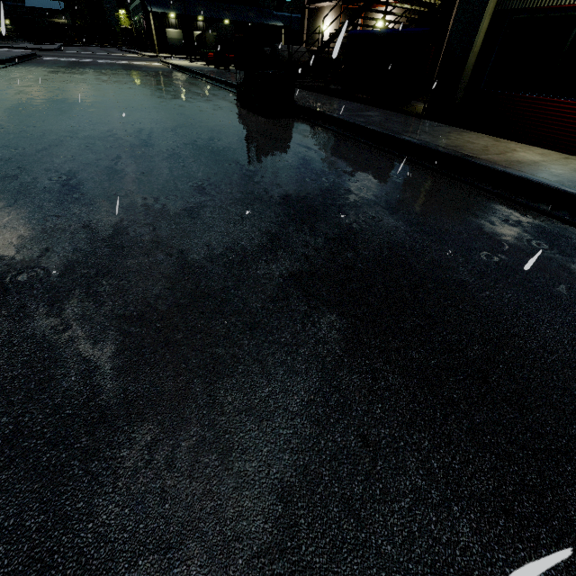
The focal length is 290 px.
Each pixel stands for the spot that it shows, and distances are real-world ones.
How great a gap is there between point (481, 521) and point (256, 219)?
320 cm

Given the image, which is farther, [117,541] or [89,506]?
[89,506]

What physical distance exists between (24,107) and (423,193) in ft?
35.4

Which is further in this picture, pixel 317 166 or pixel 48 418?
pixel 317 166

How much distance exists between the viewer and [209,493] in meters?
1.33

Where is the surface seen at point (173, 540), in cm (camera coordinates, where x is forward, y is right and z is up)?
(120, -48, -105)

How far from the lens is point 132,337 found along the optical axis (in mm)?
2016

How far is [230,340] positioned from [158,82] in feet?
62.2

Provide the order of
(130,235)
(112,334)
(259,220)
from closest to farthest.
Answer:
(112,334), (130,235), (259,220)

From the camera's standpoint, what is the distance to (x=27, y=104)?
8.44 metres

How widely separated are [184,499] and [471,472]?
1.41m

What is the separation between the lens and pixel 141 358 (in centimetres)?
188

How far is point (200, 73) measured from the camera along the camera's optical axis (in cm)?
1945

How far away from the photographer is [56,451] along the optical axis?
56.4 inches

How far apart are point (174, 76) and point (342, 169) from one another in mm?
20437

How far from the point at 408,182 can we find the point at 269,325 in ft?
13.6

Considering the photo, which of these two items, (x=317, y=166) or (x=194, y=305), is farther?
(x=317, y=166)

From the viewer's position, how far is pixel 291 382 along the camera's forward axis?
5.94 ft

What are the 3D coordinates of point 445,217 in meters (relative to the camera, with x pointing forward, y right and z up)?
(3.91, 2.13, 0.96)

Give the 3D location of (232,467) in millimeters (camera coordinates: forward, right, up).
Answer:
(1422, -273, -886)

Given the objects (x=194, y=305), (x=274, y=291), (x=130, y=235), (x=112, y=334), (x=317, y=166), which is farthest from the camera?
(x=317, y=166)

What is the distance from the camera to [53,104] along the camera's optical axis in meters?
8.68

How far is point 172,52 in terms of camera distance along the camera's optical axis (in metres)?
54.9
